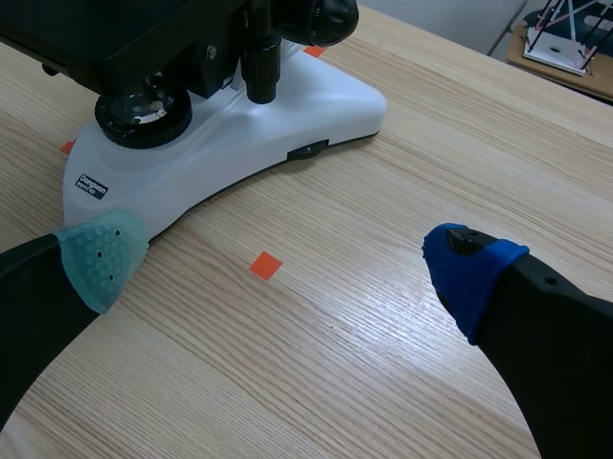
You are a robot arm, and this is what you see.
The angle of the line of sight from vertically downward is 30 degrees.
